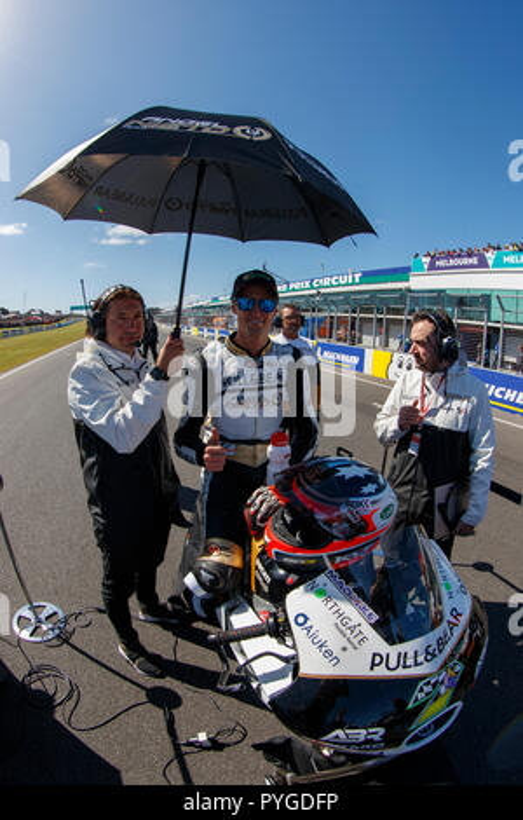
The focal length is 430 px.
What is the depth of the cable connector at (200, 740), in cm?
213.3
